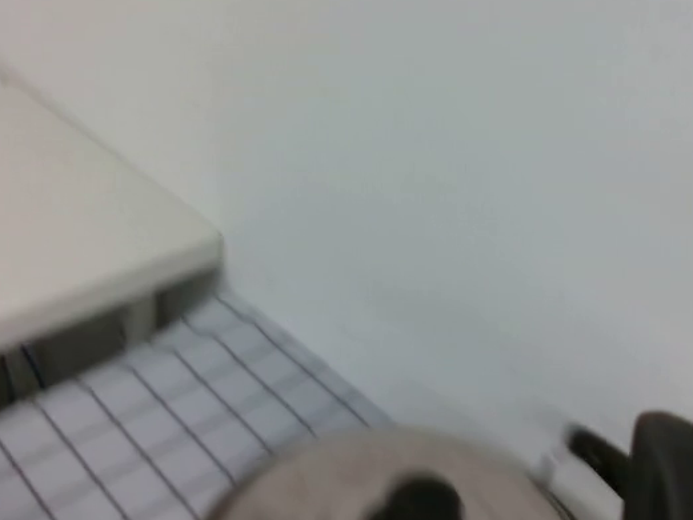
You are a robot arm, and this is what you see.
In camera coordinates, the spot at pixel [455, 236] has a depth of 530 mm.
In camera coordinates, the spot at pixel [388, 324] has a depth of 614 mm.
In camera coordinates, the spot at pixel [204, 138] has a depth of 704 mm.
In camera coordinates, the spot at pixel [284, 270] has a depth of 689 mm.
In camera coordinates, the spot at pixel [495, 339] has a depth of 537 mm.
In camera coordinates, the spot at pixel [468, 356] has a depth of 563 mm.
